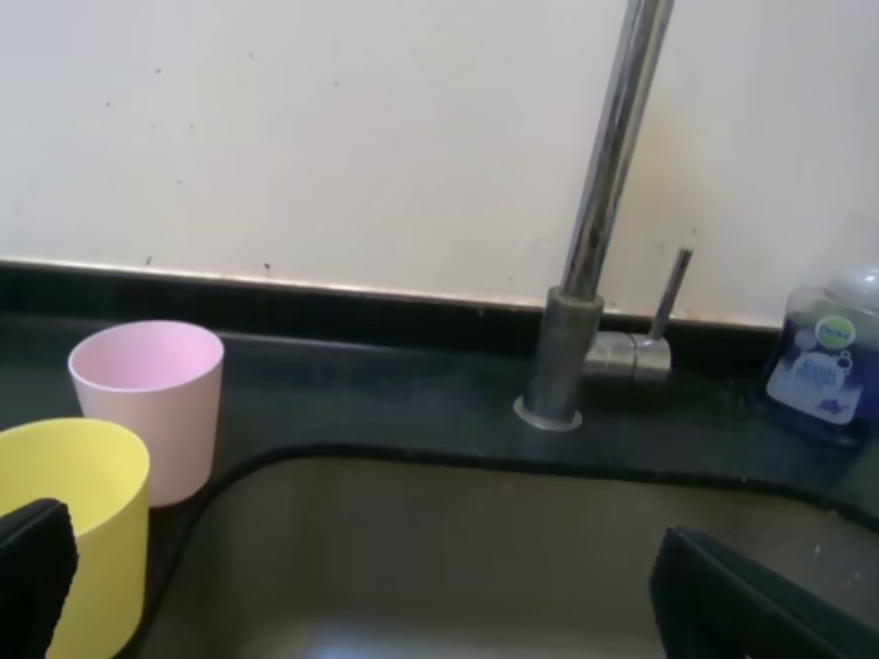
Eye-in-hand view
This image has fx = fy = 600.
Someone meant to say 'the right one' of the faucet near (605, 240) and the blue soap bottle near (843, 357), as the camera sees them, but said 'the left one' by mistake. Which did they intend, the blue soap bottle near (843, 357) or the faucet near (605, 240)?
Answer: the blue soap bottle
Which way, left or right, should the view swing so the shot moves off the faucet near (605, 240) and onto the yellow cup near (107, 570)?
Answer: left
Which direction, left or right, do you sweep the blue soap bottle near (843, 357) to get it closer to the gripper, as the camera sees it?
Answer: left
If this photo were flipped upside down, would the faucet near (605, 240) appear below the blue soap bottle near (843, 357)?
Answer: yes
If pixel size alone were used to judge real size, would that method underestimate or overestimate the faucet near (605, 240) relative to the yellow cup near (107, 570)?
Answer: underestimate
